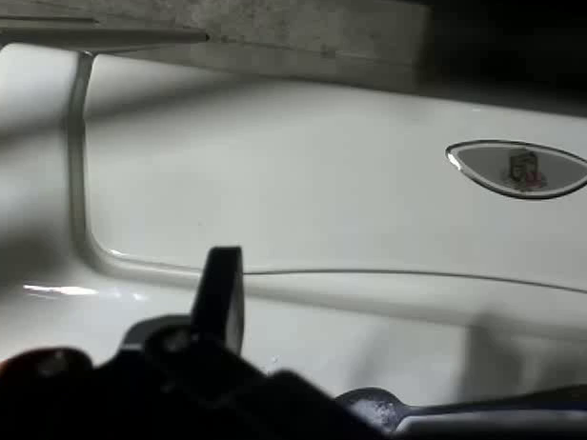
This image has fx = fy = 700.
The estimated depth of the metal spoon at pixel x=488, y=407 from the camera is 41.9 cm.
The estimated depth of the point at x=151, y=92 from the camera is 44.8 cm.
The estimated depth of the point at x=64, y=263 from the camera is 42.0 cm.
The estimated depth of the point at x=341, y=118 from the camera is 44.6 cm.
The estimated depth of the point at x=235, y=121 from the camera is 44.2 cm.
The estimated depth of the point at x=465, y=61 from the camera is 124.3 cm.
